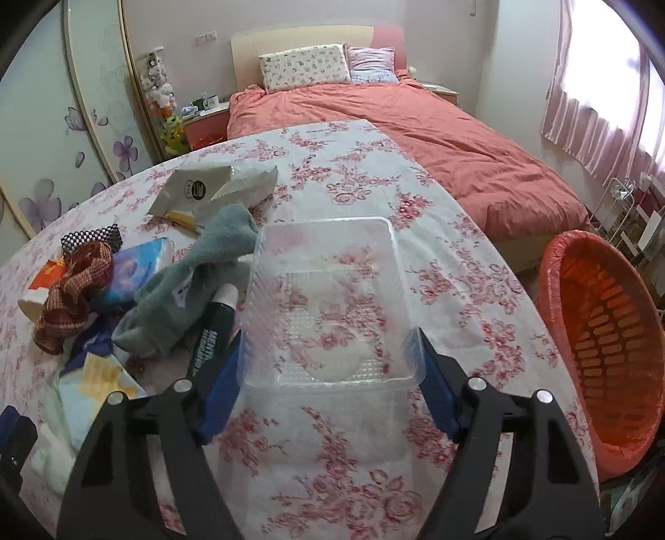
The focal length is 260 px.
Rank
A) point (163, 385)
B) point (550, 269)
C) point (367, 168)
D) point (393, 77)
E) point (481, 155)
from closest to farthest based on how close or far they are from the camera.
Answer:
point (163, 385) < point (550, 269) < point (367, 168) < point (481, 155) < point (393, 77)

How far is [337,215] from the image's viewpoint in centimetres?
19.5

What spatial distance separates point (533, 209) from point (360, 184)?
0.73 meters

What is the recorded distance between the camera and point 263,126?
1.04 m

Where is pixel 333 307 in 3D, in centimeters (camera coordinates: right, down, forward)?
(0.1, 2.0, 14.1)

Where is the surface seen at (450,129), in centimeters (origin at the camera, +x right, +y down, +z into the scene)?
(57.2, -68.2, 99.0)

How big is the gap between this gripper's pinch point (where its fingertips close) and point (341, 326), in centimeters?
1.0

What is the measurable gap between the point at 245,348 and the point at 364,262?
89 mm

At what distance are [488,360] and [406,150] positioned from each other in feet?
2.89

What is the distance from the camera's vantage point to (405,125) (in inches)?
39.81

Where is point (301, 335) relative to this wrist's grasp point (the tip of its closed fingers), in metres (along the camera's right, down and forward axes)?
(-0.017, -0.003, 0.004)

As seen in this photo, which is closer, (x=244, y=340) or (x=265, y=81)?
(x=244, y=340)

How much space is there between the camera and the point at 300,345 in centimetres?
13.0

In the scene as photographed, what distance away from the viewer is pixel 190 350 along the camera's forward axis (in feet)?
0.42

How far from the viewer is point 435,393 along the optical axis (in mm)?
79

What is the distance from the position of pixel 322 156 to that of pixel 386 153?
72mm

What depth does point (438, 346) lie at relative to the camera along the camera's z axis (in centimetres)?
12.6

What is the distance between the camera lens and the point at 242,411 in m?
0.11

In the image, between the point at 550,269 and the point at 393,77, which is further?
the point at 393,77

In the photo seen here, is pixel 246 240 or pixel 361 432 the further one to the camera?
pixel 246 240

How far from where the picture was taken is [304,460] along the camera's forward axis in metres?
0.09

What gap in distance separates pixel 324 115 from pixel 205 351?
129.4cm

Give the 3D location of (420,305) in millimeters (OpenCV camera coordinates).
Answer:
(52, 20, 143)

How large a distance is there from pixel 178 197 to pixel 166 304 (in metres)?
0.14

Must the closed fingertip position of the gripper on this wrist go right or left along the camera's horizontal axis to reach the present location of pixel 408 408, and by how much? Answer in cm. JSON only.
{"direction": "right", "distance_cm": 3.6}

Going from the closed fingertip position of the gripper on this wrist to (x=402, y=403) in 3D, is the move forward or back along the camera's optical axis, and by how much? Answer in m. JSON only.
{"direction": "back", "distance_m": 0.020}

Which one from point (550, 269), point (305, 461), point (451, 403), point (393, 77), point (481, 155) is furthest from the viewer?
point (393, 77)
